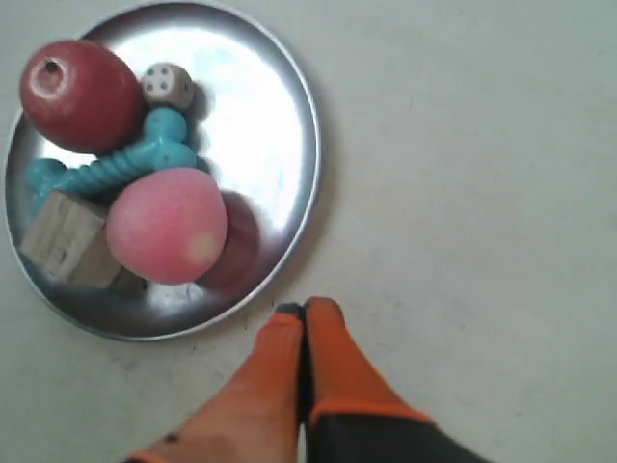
Locate a peach with one point. Don't guess: give null if it isn't shown.
Answer:
(167, 239)
Checking: how far is the point at (379, 408) from my camera right now? Use a full sentence.
Answer:
From the look of it, the point at (379, 408) is 2.9 in from the camera.
How far is the point at (221, 449) from me, looking through this camera? Use a full sentence.
Answer:
Looking through the camera, the point at (221, 449) is about 2.4 in away.
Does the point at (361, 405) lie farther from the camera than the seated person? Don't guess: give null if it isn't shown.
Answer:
null
